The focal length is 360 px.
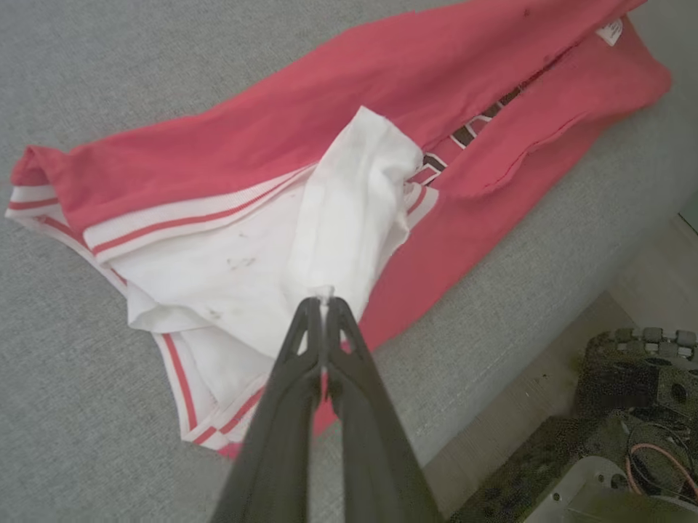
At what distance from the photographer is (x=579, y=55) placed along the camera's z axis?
0.853 feet

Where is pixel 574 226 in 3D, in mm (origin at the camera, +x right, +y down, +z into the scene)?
(156, -24, 258)

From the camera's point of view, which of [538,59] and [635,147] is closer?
[538,59]

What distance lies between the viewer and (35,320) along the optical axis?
0.497ft

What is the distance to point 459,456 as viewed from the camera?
0.518 meters

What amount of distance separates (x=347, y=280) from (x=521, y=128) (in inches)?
7.20

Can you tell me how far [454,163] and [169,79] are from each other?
17.7 cm

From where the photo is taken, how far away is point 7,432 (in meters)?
0.137

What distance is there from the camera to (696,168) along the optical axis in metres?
0.321

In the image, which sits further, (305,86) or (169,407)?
(305,86)

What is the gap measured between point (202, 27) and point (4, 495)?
27.2 centimetres

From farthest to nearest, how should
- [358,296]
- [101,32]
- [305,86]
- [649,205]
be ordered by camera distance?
1. [649,205]
2. [101,32]
3. [305,86]
4. [358,296]

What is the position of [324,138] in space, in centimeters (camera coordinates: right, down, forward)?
(-1.3, -6.6, 19.2)

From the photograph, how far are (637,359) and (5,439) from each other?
0.657m

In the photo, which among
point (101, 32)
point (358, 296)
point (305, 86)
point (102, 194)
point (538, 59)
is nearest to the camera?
point (358, 296)

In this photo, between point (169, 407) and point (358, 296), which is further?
point (169, 407)

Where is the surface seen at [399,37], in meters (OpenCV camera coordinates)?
(0.028, -0.126, 0.205)

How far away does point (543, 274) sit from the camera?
9.56 inches

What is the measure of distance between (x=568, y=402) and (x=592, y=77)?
0.506 meters

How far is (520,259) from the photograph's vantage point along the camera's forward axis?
9.29 inches

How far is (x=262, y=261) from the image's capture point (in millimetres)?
150

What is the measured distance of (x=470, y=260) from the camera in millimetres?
212

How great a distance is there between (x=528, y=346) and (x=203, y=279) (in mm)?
205
